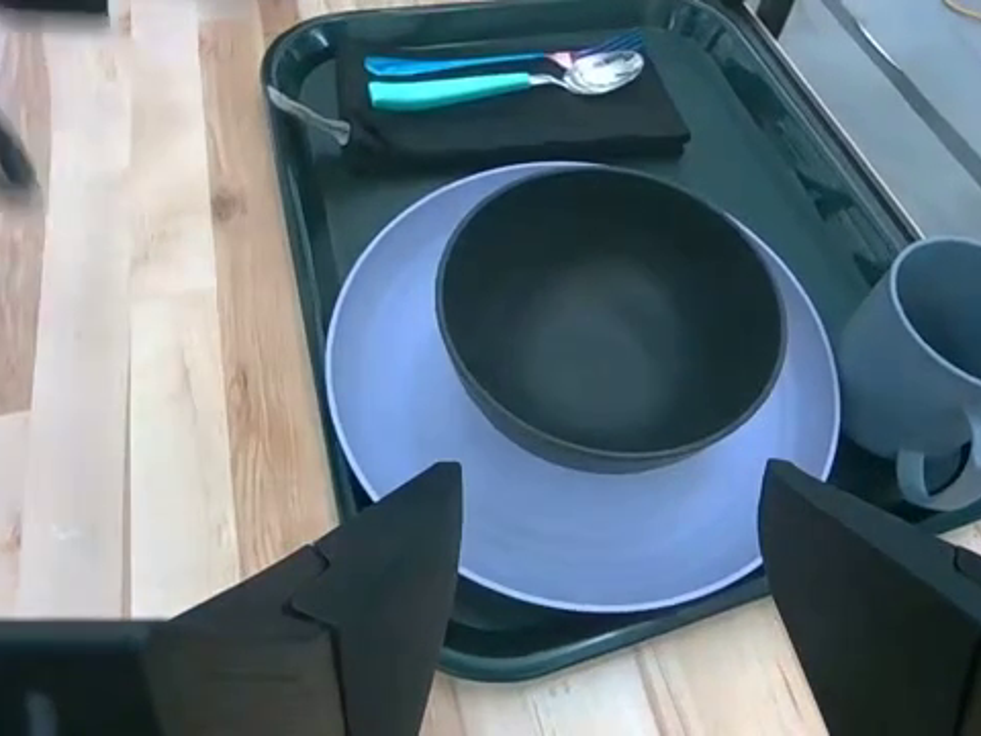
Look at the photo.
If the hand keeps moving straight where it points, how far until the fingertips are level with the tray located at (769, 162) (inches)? 15.5 in
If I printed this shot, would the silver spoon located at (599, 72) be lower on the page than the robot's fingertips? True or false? false
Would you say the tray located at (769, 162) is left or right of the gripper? right
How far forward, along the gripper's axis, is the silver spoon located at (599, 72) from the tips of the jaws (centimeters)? 42.8 cm
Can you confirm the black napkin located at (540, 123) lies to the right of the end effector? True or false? false
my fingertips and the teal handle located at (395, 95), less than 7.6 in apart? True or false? false
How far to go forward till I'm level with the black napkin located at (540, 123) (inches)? 15.2 in
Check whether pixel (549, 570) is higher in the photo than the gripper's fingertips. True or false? false
